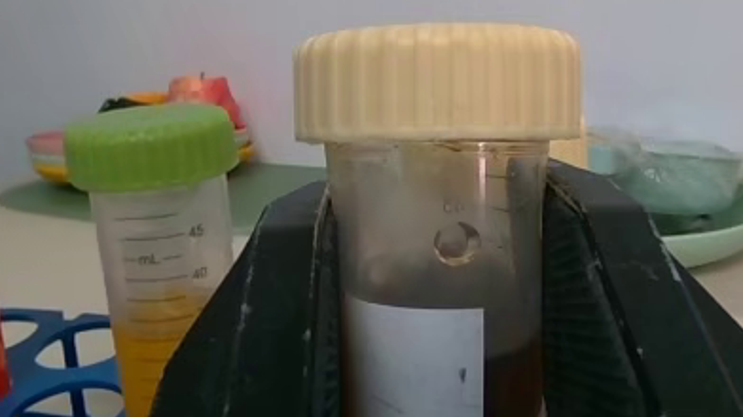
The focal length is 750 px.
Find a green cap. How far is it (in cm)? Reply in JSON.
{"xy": [150, 146], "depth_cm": 14.0}
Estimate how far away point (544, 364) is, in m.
0.085
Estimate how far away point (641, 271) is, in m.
0.070
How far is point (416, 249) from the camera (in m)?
0.079
